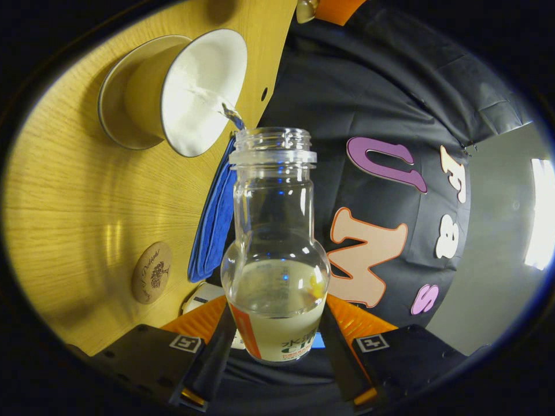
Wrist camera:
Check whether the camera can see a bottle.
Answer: Yes
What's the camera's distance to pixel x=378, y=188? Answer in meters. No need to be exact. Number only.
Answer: 0.61
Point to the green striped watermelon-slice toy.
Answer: No green striped watermelon-slice toy visible
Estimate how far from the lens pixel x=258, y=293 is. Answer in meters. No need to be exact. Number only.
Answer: 0.08
